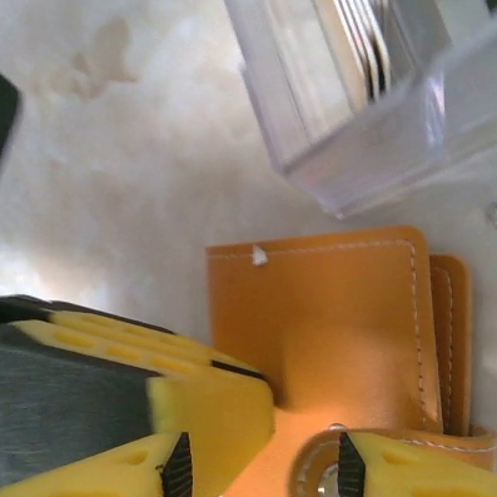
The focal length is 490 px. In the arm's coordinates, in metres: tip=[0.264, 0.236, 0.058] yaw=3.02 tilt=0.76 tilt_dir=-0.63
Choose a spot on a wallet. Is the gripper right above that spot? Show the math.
Wallet: at (353, 321)
Going straight down, the gripper lands at: (355, 404)
Offset right in the image ~ -0.001 m
Offset up in the image ~ 0.021 m
Image right, in the arm's axes = (cos(yaw), sin(yaw)) = (cos(3.02), sin(3.02)) = (-0.993, 0.121)
Image up, in the arm's axes = (-sin(yaw), cos(yaw)) = (-0.121, -0.993)
Move = offset right * image right + offset up * image up = -0.001 * (-0.993, 0.121) + 0.021 * (-0.121, -0.993) = (-0.002, -0.021) m
Goal = tip + move = (0.264, 0.236) + (-0.002, -0.021) = (0.262, 0.215) m
Distance to move = sqrt((-0.002)**2 + (-0.021)**2) = 0.021 m
Lined up (within 0.02 m)? 0.021 >= 0.02, so no
